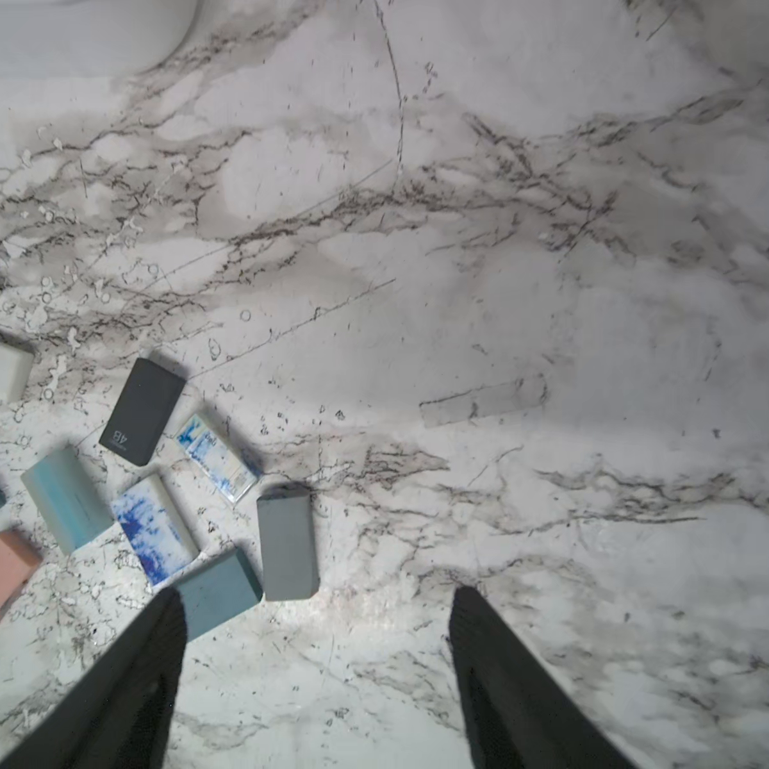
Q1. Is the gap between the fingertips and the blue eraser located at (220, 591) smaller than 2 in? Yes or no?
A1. no

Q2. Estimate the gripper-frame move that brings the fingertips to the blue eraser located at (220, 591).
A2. 1.9 in left; 3.6 in down; 3.1 in forward

